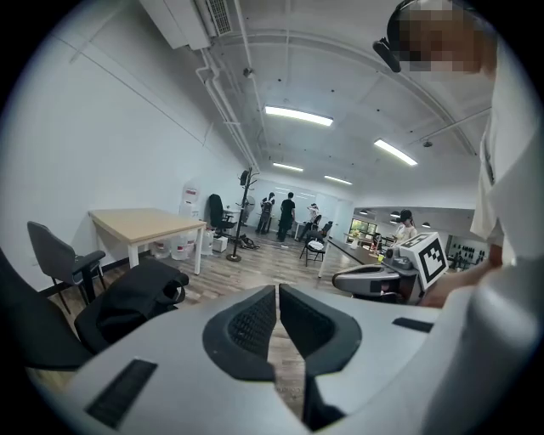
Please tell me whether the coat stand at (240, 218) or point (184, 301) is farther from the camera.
the coat stand at (240, 218)
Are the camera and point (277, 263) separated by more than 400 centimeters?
no
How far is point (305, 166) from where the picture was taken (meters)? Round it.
around 5.45 meters
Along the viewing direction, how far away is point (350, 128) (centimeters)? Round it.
around 279 centimeters
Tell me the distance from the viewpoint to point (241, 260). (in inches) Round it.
around 95 inches
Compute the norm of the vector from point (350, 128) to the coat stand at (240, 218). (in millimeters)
around 3703 millimeters
